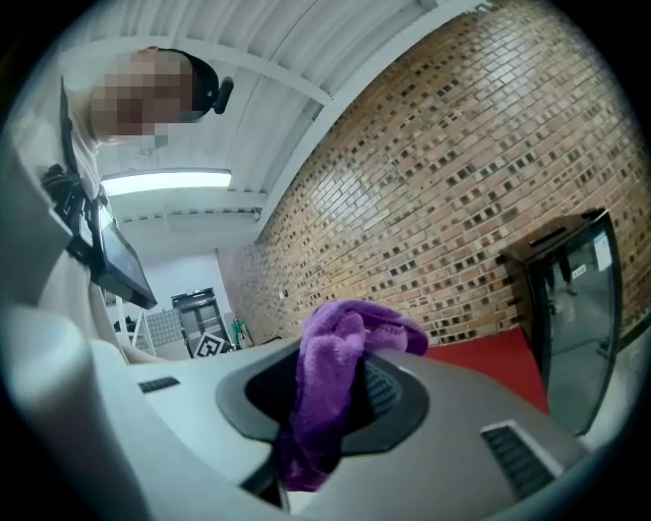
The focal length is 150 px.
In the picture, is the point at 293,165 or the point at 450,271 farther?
the point at 293,165

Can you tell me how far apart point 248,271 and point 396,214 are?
3.07 m

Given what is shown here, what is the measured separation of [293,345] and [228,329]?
237.20 inches

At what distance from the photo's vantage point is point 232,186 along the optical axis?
1.81m

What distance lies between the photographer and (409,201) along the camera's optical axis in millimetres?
832

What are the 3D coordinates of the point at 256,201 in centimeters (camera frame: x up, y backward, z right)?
(84.1, -212.8, -100.3)

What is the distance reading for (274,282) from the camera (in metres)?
2.27

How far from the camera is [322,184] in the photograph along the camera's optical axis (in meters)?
1.29

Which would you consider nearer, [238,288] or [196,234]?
[196,234]

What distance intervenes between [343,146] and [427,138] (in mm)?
646

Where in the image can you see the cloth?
(331,407)

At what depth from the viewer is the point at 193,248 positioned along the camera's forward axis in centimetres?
197.9

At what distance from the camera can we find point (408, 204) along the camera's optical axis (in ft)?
2.75

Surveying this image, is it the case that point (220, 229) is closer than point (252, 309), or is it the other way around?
point (220, 229)

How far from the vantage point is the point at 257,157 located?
62.08 inches

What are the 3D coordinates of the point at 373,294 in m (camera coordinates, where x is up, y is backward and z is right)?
(-0.279, -1.110, 0.381)

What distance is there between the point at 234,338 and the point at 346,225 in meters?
4.97

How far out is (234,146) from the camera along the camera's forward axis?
129.8cm
